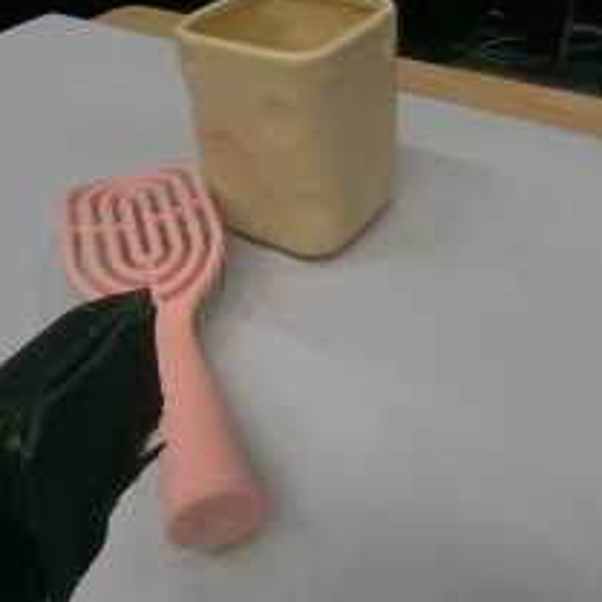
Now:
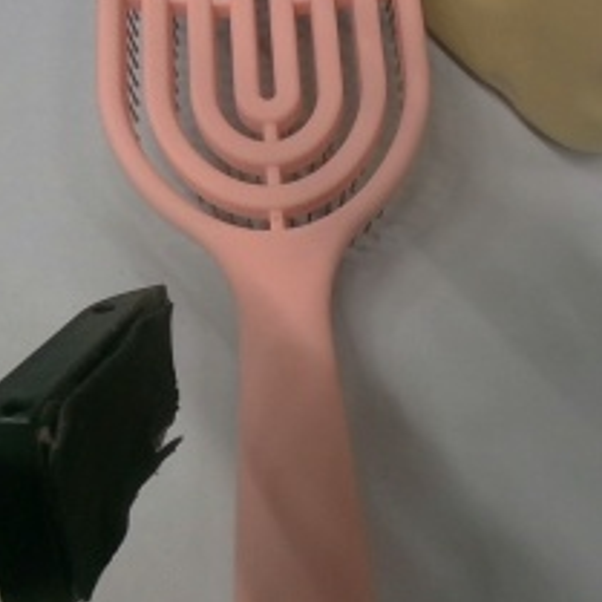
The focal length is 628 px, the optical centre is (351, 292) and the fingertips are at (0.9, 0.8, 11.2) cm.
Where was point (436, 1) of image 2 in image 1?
[225, 210]
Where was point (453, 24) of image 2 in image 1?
[236, 217]
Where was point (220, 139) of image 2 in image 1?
[125, 273]
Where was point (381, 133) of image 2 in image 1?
[204, 255]
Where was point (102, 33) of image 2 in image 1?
[64, 245]
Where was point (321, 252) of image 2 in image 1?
[182, 307]
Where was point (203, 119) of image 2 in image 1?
[116, 267]
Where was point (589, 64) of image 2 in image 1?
[290, 203]
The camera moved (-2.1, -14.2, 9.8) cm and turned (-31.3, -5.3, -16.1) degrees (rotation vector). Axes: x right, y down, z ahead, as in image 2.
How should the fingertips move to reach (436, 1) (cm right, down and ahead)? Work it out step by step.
Same point in image 1: (225, 210)
Lens distortion: small
With the camera's turn undone = (225, 210) rotated by (31.3, 5.3, 16.1) degrees = (351, -239)
Shift in y = -239 − 1 = -240 px
Pixels from centre = -239 − 292 = -531 px
Depth = (focal length × move down − pixels from centre × move ahead) / shift = (628 × (-14.2) − (-531) × 9.8) / (-240) = (-8917.6 − (-5203.8)) / (-240) = -3713.8 / (-240) = 15.5 cm
Right of the camera = (x − centre x) × depth / focal length = (436 − 351) × 15.5 / 628 = 2.1 cm
Down from the camera = (y − centre y) × depth / focal length = (1 − 292) × 15.5 / 628 = -7.2 cm
From the fingertips = (right, down, depth) − fingertips = (2.1, -7.2, 15.5) − (0.9, 0.8, 11.2) = (1.2, -8.0, 4.3) cm
If I closed now, would that point be between the fingertips? no
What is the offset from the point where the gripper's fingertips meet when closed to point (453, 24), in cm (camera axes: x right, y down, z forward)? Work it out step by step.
Same point in image 1: (236, 217)
Lens distortion: small
With the camera's turn undone = (236, 217) rotated by (31.3, 5.3, 16.1) degrees = (362, -224)
Shift in y = -224 − 24 = -248 px
Pixels from centre = -224 − 292 = -516 px
Depth = (focal length × move down − pixels from centre × move ahead) / shift = (628 × (-14.2) − (-516) × 9.8) / (-248) = (-8917.6 − (-5056.8)) / (-248) = -3860.8 / (-248) = 15.6 cm
Right of the camera = (x − centre x) × depth / focal length = (453 − 351) × 15.6 / 628 = 2.5 cm
Down from the camera = (y − centre y) × depth / focal length = (24 − 292) × 15.6 / 628 = -6.7 cm
From the fingertips = (right, down, depth) − fingertips = (2.5, -6.7, 15.6) − (0.9, 0.8, 11.2) = (1.6, -7.5, 4.4) cm
If I closed now, would that point be between the fingertips? no
